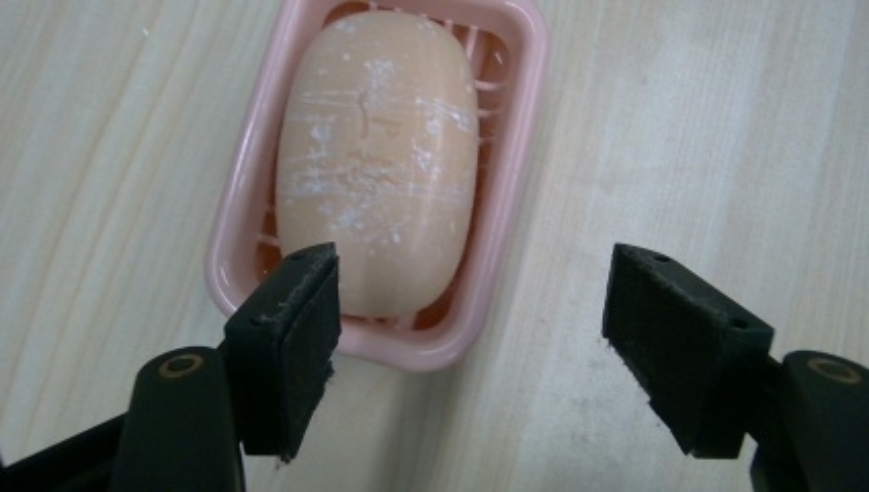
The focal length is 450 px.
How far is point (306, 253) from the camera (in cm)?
8.9
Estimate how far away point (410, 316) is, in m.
0.13
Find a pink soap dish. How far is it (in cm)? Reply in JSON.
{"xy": [421, 343], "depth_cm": 12.8}
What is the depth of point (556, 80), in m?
0.17
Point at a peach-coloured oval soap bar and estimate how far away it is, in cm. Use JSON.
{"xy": [378, 134], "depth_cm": 12.0}
